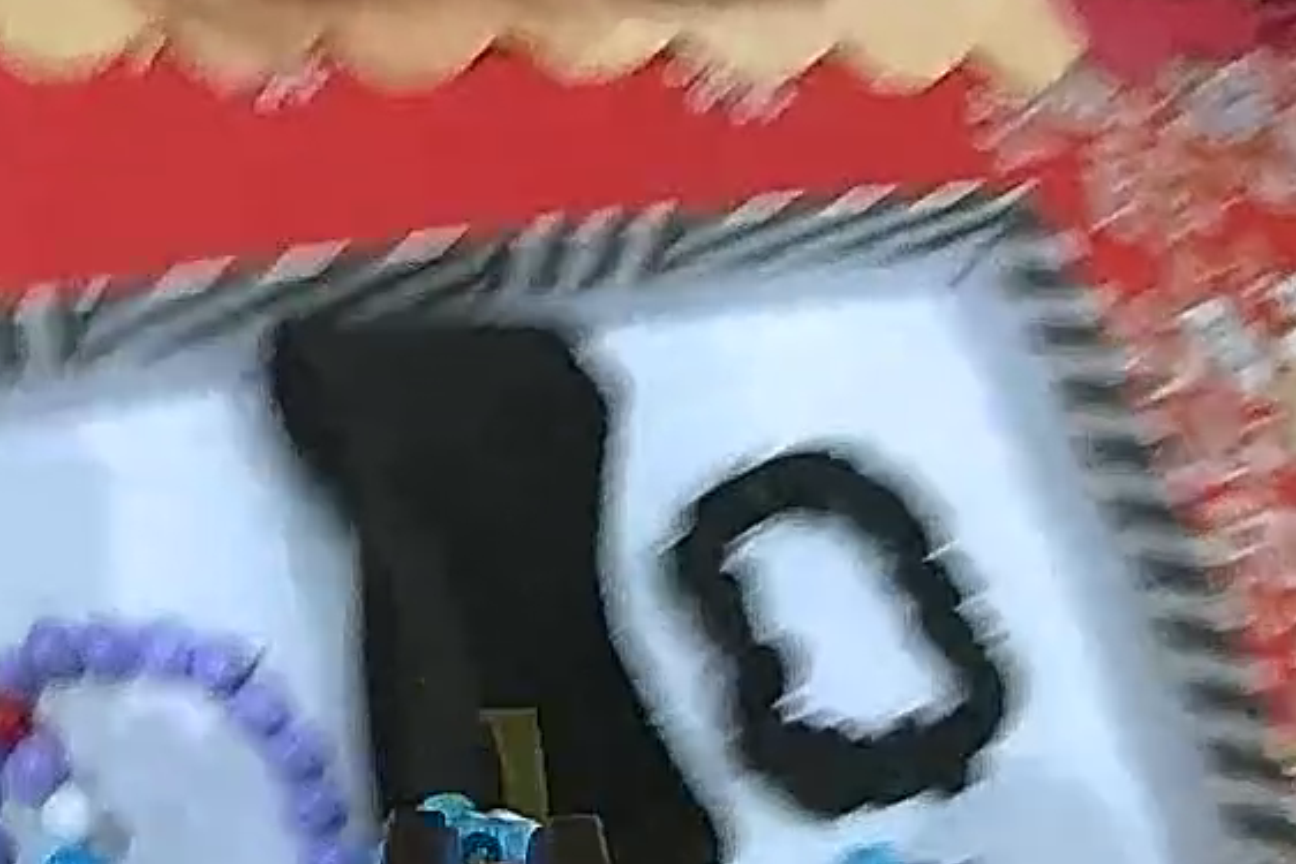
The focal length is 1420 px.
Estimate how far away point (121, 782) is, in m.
0.217
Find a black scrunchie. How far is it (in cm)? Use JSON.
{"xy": [838, 772], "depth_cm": 23.4}
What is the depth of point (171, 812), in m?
0.217
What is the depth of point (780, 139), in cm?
29.8
